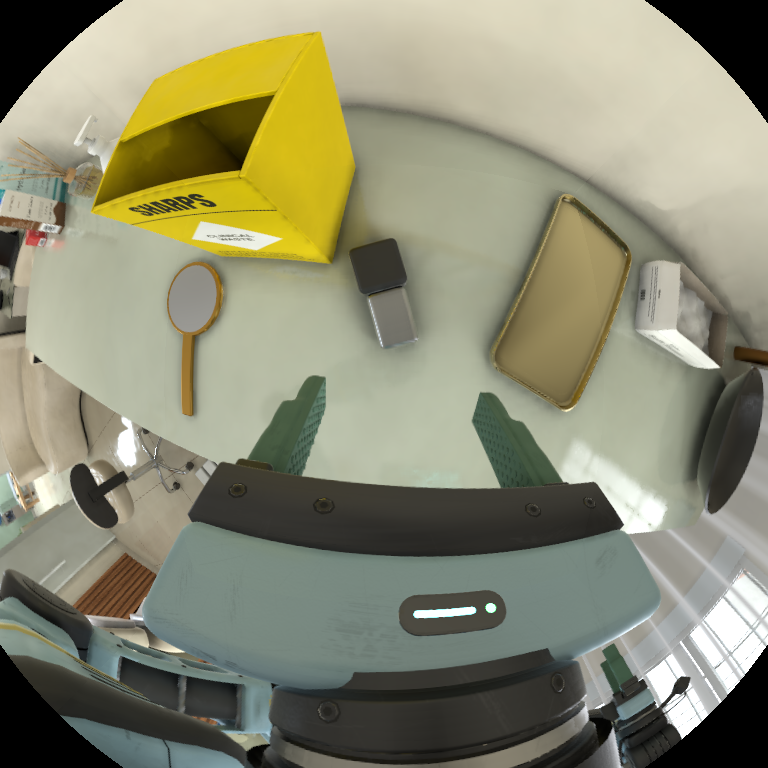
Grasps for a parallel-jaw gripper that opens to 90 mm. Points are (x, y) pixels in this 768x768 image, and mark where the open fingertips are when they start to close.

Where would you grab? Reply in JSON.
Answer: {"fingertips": [[353, 305], [417, 289]]}

